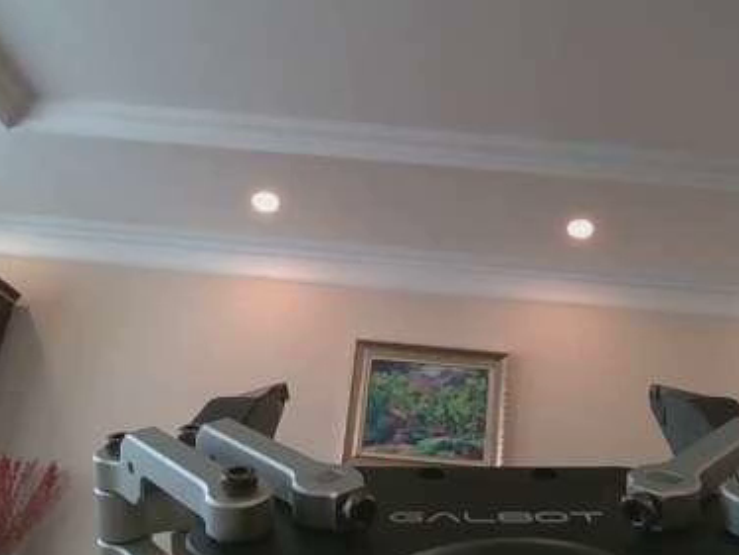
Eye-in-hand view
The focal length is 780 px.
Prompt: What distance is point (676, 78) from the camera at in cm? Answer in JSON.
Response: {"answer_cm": 270}

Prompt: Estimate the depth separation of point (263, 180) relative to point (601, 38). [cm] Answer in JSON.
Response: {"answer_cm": 103}

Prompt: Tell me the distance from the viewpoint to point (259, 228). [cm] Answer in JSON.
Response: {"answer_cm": 411}

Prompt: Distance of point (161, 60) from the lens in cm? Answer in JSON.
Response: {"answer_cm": 300}

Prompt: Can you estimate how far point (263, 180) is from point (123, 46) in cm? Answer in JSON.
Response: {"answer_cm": 89}

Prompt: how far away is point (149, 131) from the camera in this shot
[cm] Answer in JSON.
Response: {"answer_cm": 333}

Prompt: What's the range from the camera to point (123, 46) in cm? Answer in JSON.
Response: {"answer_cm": 295}

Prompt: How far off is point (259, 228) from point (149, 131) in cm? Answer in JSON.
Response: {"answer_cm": 93}

